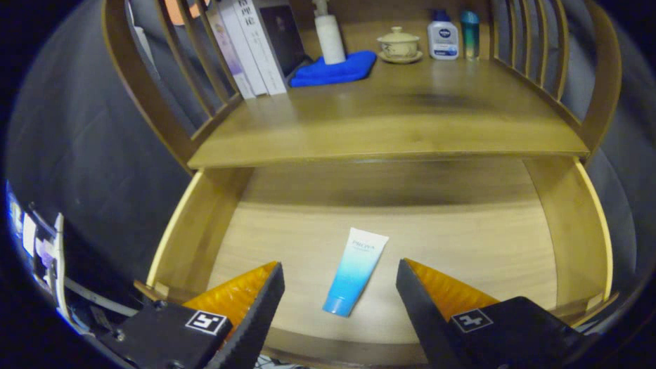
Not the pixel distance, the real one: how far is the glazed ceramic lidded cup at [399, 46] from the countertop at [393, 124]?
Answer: 23.2 cm
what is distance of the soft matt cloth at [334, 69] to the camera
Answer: 33.9 cm
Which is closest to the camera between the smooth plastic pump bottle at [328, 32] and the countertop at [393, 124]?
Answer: the countertop
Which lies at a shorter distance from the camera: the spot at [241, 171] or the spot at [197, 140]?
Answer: the spot at [197, 140]
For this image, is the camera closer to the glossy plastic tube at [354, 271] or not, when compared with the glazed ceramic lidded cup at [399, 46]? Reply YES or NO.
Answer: YES
